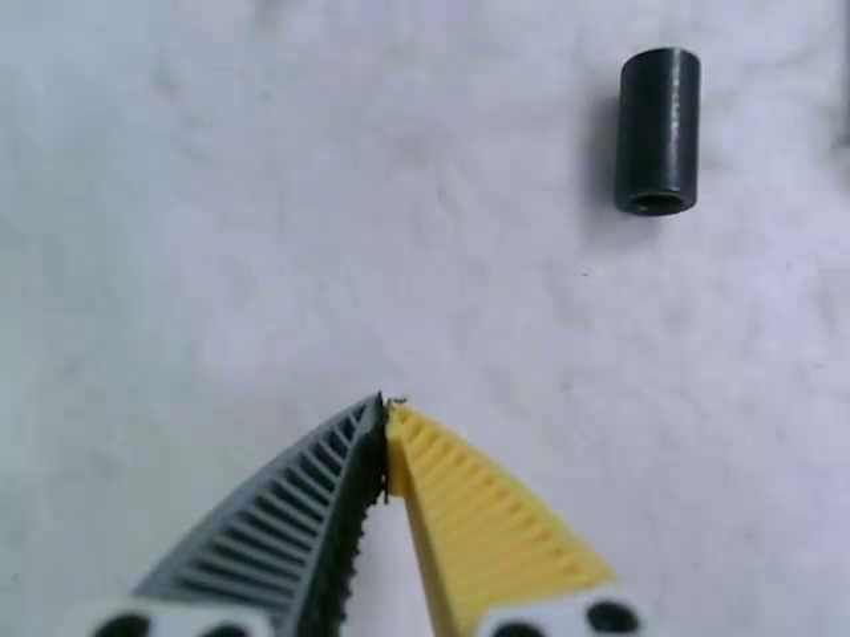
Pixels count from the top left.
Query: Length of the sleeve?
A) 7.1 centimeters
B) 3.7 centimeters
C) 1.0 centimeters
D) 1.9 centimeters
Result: B)
